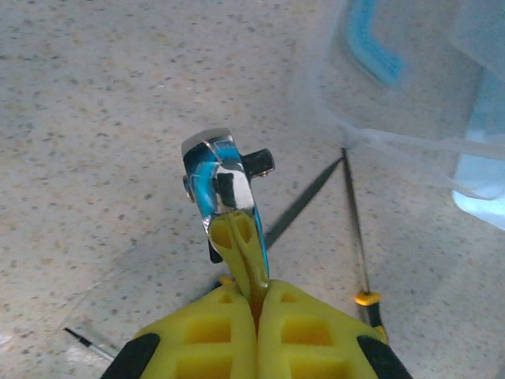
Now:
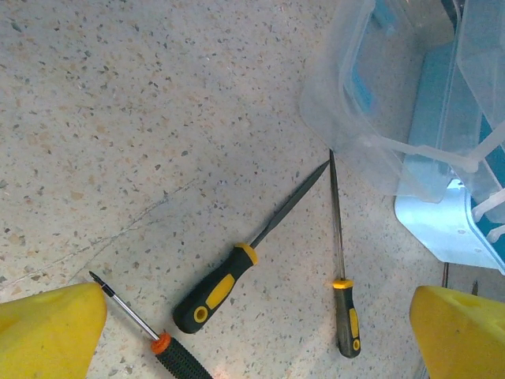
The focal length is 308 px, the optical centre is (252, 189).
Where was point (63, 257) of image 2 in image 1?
[45, 316]
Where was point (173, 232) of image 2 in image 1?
[147, 276]
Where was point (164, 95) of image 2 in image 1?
[116, 143]
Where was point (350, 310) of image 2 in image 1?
[377, 327]
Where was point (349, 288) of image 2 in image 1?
[374, 304]
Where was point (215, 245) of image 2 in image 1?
[197, 281]
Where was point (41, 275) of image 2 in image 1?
[28, 333]
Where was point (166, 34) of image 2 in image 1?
[107, 76]
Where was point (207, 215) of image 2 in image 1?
[183, 253]
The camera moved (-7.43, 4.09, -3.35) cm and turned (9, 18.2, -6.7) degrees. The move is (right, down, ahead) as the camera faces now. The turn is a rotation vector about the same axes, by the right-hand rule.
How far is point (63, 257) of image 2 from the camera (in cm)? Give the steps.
Match in image 1: (45, 316)
Lens distortion: small
Corrected for the turn = (45, 316) rotated by (-9, -18.2, 6.7) degrees = (-207, 396)
Parallax in x = -207 − 63 = -270 px
Pixels from centre = -207 − 252 = -459 px
Depth = (focal length × move right − pixels from centre × move ahead) / parallax = (308 × (-7.43) − (-459) × (-3.35)) / (-270) = (-2288.44 − 1537.65) / (-270) = -3826.09 / (-270) = 14.2 cm
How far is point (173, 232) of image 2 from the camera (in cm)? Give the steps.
Match in image 1: (147, 276)
Lens distortion: small
Corrected for the turn = (147, 276) rotated by (-9, -18.2, 6.7) degrees = (-9, 332)
Parallax in x = -9 − 173 = -182 px
Pixels from centre = -9 − 252 = -261 px
Depth = (focal length × move right − pixels from centre × move ahead) / parallax = (308 × (-7.43) − (-261) × (-3.35)) / (-182) = (-2288.44 − 874.35) / (-182) = -3162.79 / (-182) = 17.4 cm
